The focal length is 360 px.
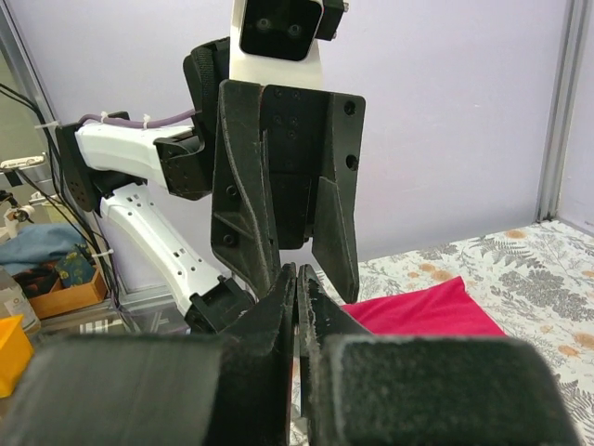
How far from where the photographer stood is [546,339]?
52.2 centimetres

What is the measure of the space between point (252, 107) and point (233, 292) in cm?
33.6

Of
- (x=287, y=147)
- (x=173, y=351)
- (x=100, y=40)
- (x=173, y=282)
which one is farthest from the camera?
(x=100, y=40)

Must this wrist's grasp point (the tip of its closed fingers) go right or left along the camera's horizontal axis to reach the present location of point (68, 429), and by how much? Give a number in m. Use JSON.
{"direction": "left", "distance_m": 0.018}

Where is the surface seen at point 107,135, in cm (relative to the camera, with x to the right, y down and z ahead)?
(-22.3, -10.6, 41.6)

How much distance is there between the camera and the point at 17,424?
30 millimetres

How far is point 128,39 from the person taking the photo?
0.606 metres

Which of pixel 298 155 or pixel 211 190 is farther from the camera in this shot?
pixel 211 190

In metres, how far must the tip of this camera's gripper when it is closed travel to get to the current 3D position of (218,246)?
0.082

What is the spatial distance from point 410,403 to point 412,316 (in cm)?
59.8

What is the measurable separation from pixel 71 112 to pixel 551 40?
936 mm

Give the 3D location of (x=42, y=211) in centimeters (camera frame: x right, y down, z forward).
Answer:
(-81.4, -5.0, 113.4)

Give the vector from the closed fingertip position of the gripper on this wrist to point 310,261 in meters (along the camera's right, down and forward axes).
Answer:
(0.024, 0.060, 0.683)

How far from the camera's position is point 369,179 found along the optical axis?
2.587 feet

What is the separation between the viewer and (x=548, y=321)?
55.1 cm

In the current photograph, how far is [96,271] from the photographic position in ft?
2.547

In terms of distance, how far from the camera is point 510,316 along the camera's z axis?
0.575m

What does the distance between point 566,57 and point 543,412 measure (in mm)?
947

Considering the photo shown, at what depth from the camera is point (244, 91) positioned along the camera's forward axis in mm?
193

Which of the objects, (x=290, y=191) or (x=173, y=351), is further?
(x=290, y=191)

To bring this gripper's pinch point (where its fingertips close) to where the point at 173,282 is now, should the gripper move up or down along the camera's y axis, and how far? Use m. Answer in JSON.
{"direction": "down", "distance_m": 0.054}

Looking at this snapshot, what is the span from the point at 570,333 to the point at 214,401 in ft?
2.148

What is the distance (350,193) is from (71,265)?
0.826 meters

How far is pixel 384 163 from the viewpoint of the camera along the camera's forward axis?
2.557 feet

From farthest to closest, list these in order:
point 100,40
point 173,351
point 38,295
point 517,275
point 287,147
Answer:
point 38,295 → point 517,275 → point 100,40 → point 287,147 → point 173,351

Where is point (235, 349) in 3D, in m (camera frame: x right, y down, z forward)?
(-0.006, 0.012, 0.035)

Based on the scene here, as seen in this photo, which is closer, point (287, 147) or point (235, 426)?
point (235, 426)
